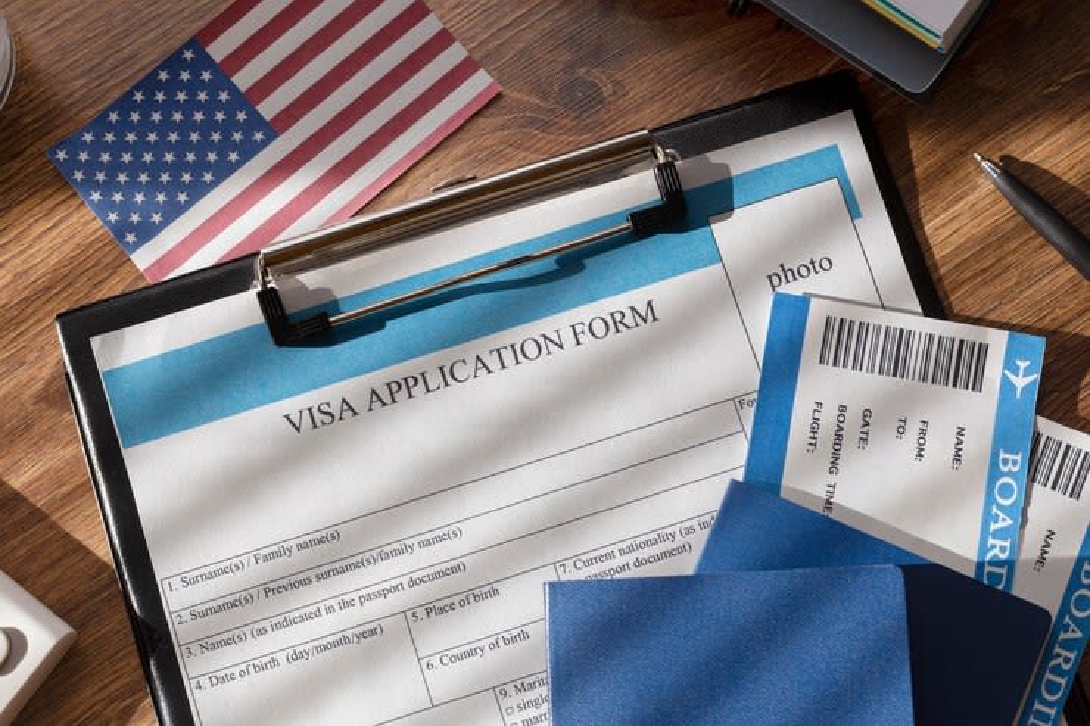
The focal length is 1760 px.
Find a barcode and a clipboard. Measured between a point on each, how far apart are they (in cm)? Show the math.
Barcode: pixel (903, 354), depth ~ 47.5 cm
Clipboard: pixel (242, 280), depth ~ 46.9 cm
Difference in the image plane ~ 17.8 cm
Depth difference = 47.5 - 46.9 = 0.6 cm
Total distance = sqrt(difference in the image plane**2 + depth difference**2) = sqrt(17.8**2 + 0.6**2) = 17.8 cm
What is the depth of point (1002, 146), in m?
0.488
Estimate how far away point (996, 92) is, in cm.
48.9
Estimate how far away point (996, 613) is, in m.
0.455
